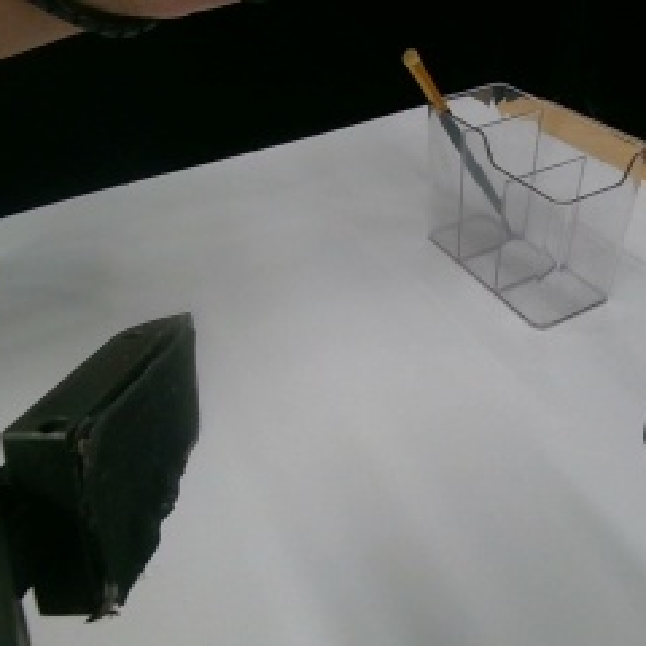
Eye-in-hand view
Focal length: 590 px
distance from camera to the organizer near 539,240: 316mm
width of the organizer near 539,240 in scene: 128mm
